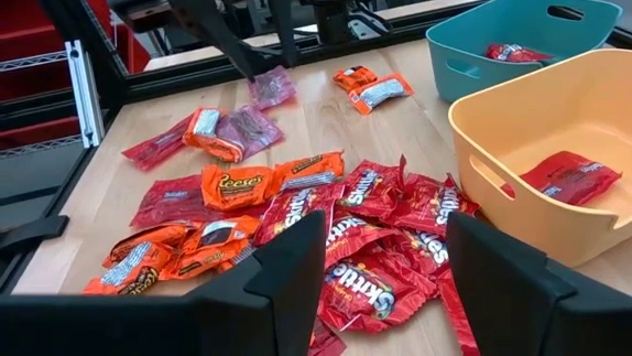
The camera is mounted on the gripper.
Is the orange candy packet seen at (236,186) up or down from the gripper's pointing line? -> Go down.
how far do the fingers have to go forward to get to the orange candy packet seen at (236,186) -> It's 22.0 cm.
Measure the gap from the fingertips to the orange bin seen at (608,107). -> Around 34.7 cm, I'd say.
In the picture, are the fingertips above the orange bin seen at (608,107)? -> No.
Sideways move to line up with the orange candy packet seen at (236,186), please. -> That's 12.6 cm to the left.
